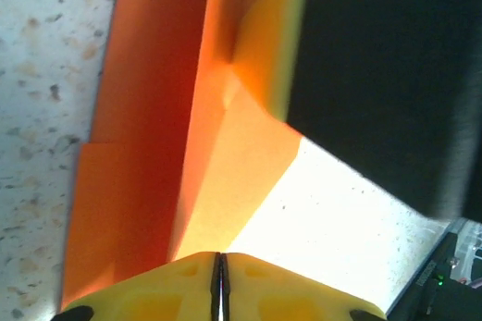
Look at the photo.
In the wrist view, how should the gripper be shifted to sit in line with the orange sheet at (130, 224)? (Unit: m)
Left by 0.026 metres; up by 0.004 metres
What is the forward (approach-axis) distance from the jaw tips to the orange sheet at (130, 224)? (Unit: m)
0.011 metres
